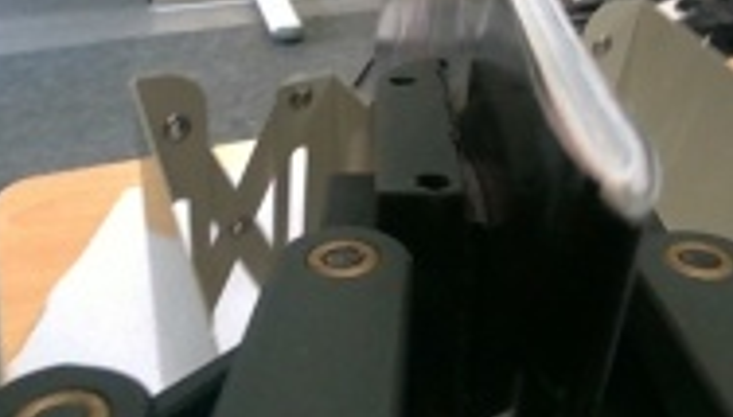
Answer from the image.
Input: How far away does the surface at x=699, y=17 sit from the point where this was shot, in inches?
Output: 77.2
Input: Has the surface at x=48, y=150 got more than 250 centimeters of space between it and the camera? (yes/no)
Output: No
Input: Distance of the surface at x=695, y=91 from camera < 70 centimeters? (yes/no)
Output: Yes
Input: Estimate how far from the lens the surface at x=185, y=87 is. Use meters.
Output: 0.266
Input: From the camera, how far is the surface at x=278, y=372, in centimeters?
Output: 6.2
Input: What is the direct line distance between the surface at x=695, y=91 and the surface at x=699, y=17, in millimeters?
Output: 1830
